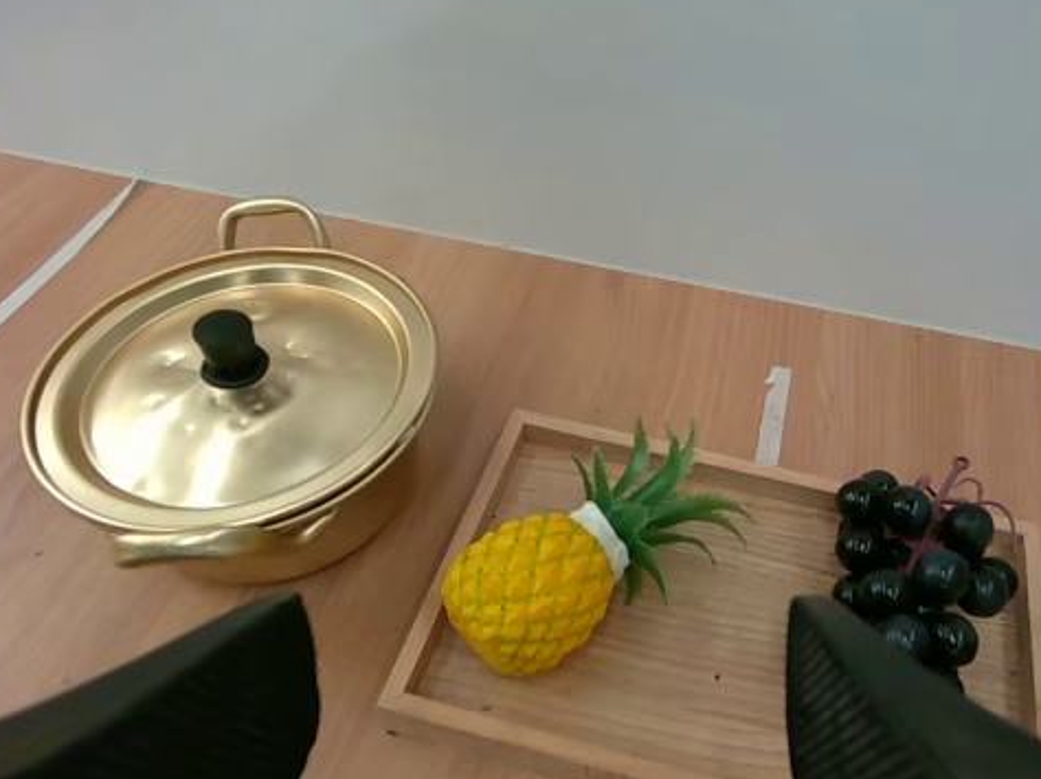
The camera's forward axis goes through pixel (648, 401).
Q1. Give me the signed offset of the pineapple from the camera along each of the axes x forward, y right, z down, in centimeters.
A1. (31.8, -4.5, 7.1)

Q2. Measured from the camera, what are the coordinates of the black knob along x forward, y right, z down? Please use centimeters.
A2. (35.5, -17.3, -1.7)

